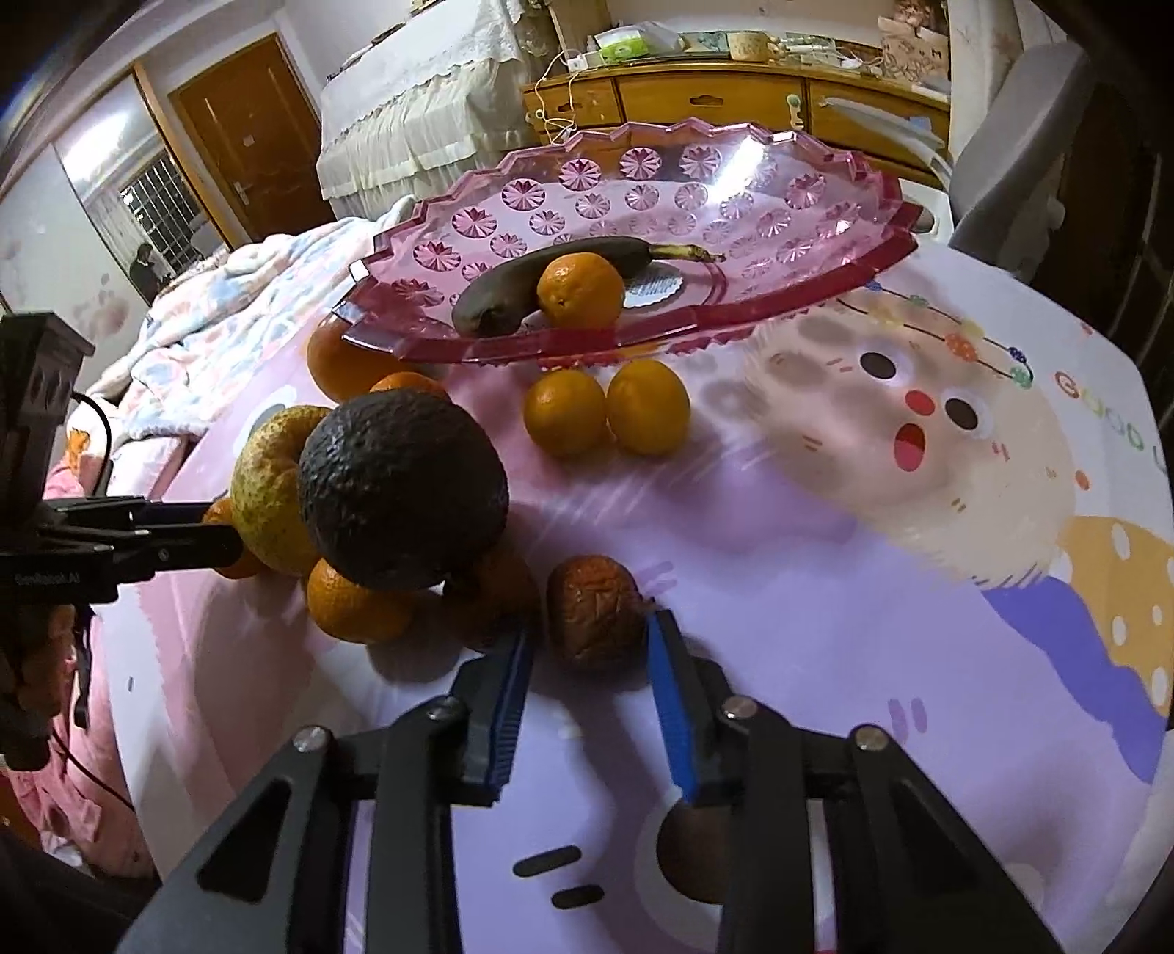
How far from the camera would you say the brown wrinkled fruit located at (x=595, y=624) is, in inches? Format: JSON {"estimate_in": 4.5}
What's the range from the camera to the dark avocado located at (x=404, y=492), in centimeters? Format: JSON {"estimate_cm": 9.4}
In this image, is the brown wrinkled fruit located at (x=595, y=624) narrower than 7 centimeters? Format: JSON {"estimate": true}
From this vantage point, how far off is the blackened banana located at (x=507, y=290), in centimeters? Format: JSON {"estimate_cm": 16.5}
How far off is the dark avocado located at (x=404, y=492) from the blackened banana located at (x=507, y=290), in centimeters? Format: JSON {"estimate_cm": 11.0}
